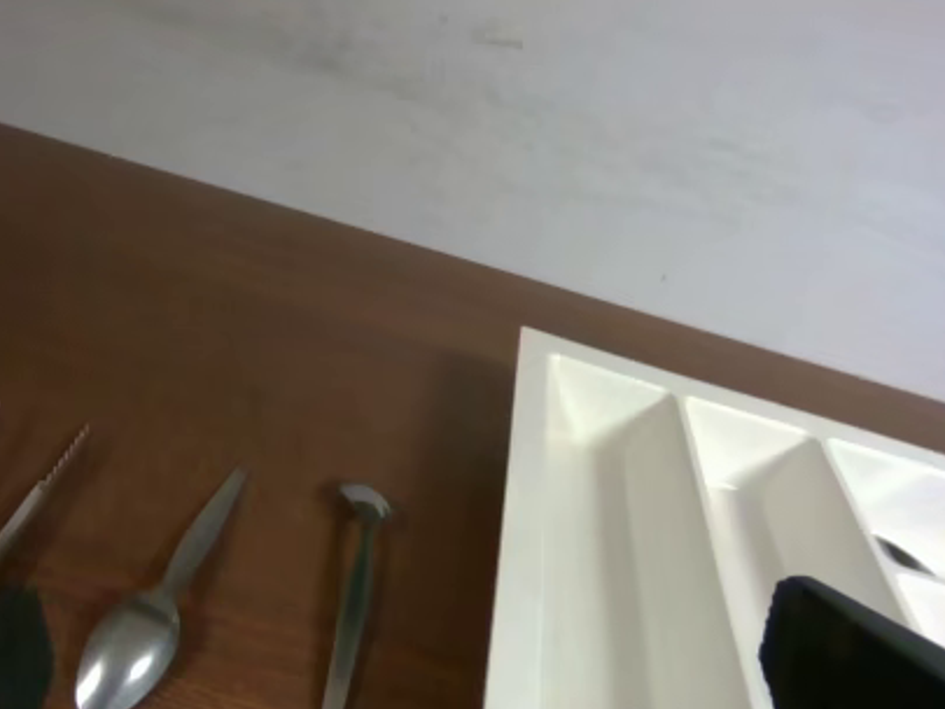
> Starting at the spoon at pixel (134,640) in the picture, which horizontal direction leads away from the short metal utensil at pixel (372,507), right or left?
left
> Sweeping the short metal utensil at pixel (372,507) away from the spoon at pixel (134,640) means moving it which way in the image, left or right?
right
